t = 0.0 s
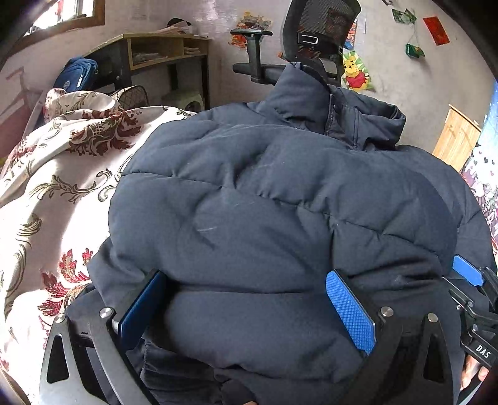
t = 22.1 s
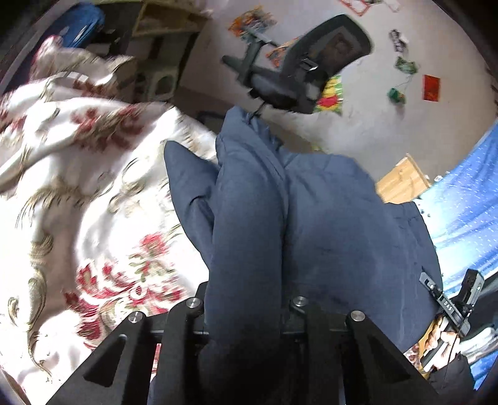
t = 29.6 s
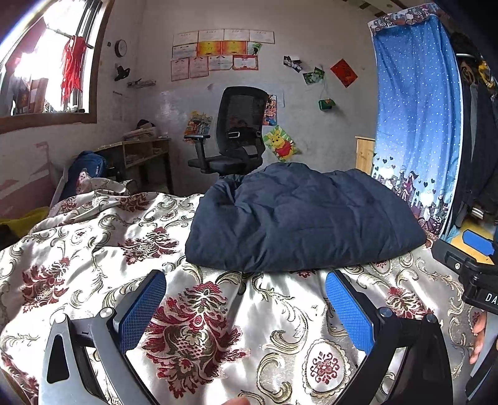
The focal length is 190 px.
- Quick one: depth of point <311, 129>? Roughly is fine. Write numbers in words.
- One hundred ninety-four centimetres
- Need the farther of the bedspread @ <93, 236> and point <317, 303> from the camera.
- The bedspread @ <93, 236>
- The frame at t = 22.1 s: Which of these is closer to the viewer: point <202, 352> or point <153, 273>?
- Point <202, 352>
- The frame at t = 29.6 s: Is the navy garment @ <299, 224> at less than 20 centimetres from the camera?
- No
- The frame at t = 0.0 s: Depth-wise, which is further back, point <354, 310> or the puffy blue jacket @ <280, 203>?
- The puffy blue jacket @ <280, 203>
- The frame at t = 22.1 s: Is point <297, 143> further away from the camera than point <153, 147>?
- Yes
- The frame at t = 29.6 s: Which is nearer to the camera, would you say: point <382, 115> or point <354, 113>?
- Point <382, 115>
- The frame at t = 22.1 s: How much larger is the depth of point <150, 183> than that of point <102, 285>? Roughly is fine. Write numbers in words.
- Nine centimetres
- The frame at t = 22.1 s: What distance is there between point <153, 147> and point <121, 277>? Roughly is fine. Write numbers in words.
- Twenty centimetres
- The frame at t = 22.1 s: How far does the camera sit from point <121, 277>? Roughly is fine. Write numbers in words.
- Seventeen centimetres
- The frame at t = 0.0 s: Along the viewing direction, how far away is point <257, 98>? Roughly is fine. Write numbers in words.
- One hundred forty-three centimetres
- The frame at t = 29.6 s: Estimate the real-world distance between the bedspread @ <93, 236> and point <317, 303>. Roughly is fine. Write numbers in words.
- Forty-eight centimetres
